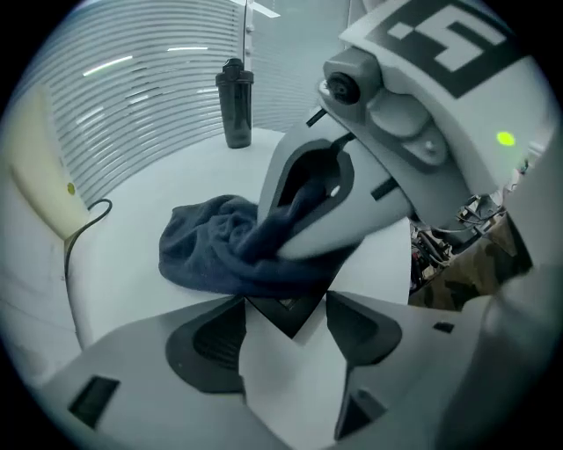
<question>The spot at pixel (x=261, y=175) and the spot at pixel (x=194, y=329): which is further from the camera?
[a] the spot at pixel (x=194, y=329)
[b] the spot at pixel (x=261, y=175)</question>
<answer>b</answer>
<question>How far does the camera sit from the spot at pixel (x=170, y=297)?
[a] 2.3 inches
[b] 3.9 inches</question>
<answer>b</answer>
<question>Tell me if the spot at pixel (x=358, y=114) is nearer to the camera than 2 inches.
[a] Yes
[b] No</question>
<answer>b</answer>
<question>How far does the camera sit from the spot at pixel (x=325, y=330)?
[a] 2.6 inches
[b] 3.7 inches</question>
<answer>b</answer>
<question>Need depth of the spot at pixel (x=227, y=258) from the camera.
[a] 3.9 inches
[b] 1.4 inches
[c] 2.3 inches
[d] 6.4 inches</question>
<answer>a</answer>
